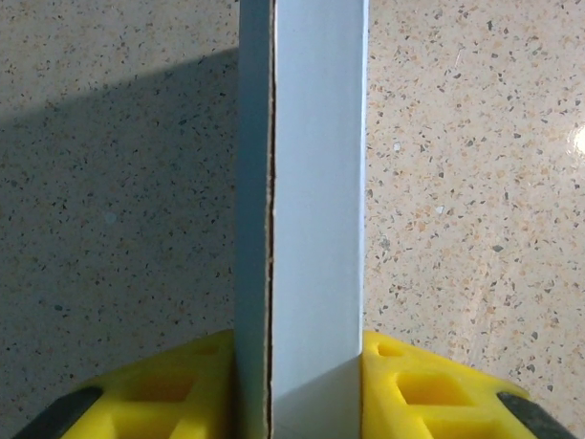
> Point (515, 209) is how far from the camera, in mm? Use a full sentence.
In camera coordinates, point (515, 209) has a depth of 197 mm.
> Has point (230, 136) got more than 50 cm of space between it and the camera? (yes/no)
no
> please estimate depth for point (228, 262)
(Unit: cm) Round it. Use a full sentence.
From the viewpoint of this photo, point (228, 262) is 21 cm away.
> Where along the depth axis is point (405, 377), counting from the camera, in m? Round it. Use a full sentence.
The range from the camera to point (405, 377) is 0.07 m.
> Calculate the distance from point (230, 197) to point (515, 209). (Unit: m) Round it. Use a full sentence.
The actual distance between point (230, 197) and point (515, 209) is close to 0.16 m.
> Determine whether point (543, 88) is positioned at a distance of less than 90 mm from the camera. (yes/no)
no
